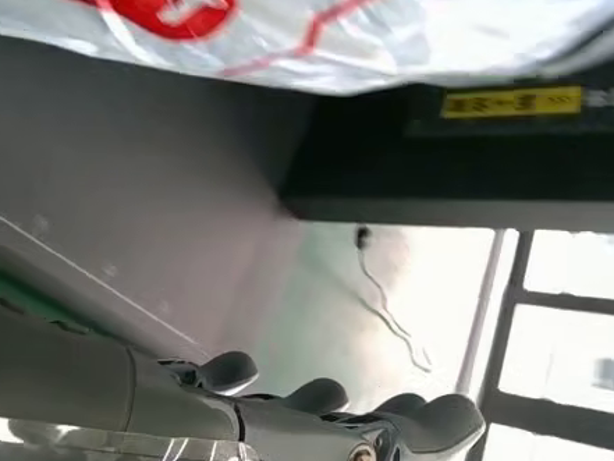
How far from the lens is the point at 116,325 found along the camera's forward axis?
357 mm

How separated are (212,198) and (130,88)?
0.311 feet

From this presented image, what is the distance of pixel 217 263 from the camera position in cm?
42.6

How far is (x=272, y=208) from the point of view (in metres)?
0.47

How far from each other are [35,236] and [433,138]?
0.27 metres

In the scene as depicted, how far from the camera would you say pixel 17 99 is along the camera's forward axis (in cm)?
30.3

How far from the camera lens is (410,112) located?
1.508 feet

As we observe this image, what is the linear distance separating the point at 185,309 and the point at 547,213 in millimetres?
243

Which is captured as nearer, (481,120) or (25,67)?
(25,67)

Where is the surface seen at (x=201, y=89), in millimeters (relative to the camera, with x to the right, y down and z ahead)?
(-71, -94, 405)

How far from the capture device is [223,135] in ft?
1.40

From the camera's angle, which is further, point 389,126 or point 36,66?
point 389,126

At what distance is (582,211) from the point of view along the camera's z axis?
357 millimetres

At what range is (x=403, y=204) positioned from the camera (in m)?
0.42

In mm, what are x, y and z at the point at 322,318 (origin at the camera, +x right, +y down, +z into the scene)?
(15, 84, 576)

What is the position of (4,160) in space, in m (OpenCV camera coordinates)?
(-0.149, -0.034, 0.299)

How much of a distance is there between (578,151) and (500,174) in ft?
0.16

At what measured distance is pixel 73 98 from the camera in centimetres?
32.8

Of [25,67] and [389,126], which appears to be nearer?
[25,67]

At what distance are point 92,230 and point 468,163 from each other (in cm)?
24.5

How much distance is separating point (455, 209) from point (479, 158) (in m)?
0.04
